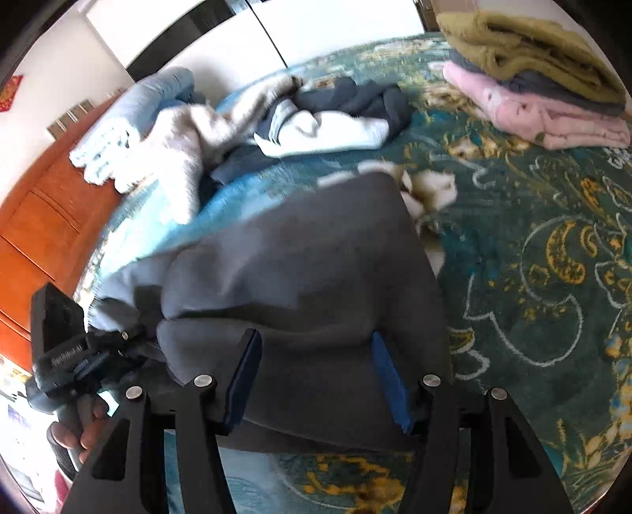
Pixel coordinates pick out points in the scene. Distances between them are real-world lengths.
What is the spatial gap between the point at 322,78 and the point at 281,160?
48.3 cm

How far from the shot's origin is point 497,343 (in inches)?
4.14

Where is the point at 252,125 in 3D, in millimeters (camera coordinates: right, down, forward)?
(-107, -248, 349)

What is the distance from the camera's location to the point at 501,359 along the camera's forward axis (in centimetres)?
10.0

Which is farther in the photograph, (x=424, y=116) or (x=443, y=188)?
(x=424, y=116)

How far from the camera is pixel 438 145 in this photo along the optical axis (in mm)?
205

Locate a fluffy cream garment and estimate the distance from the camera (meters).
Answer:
(178, 150), 0.282 meters

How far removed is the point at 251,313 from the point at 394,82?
48.9cm

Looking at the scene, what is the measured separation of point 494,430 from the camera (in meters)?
0.04

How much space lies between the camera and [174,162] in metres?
0.28

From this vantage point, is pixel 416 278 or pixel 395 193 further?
pixel 395 193

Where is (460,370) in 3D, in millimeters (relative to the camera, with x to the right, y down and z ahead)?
(81, 55, 109)

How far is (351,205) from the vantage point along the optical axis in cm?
15.3

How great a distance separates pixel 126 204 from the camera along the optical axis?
0.83 m

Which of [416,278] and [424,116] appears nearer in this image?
[416,278]

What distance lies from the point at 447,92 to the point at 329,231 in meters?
0.35

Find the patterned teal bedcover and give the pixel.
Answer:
(533,245)

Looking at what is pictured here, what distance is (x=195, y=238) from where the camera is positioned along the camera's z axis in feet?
1.03

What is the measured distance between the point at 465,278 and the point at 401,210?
0.06 metres
